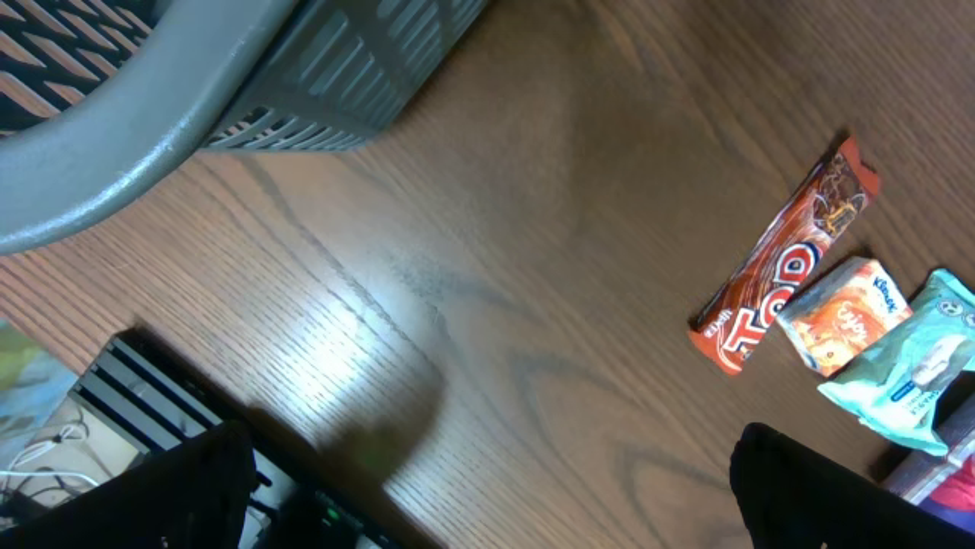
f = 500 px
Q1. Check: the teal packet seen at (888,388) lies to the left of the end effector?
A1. no

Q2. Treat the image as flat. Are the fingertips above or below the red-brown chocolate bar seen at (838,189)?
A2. Below.

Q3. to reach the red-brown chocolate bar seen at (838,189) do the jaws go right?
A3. yes

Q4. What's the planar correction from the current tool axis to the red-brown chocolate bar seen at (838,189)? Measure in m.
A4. 0.238 m to the right and 0.023 m down.

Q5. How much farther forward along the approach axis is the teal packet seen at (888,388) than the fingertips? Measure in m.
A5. 0.198 m.

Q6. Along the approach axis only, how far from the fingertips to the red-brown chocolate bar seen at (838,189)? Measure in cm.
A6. Approximately 25.8 cm.

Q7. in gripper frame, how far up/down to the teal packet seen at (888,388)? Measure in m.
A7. 0.145 m down.

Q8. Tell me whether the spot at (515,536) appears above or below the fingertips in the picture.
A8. Below.

